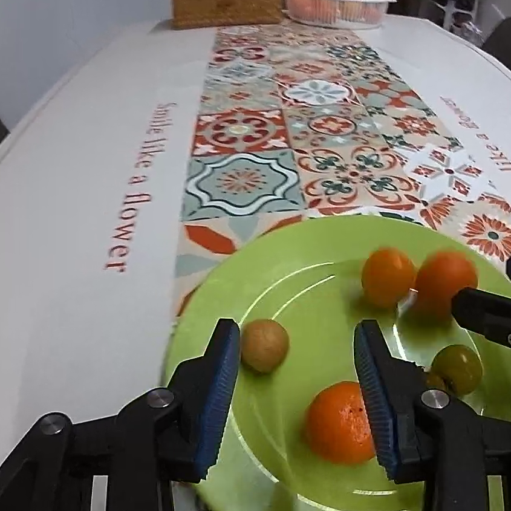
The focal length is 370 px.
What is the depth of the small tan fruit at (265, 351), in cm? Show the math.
Real span ≈ 2.9 cm
Edge pixels: (265, 318), (265, 374)
Apparent span = 374 - 318 = 56 px
Depth = focal length · real span / apparent span = 370 · 2.9 / 56 = 19.2 cm
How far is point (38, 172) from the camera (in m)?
0.334
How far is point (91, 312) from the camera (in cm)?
21.8
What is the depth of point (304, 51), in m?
0.593
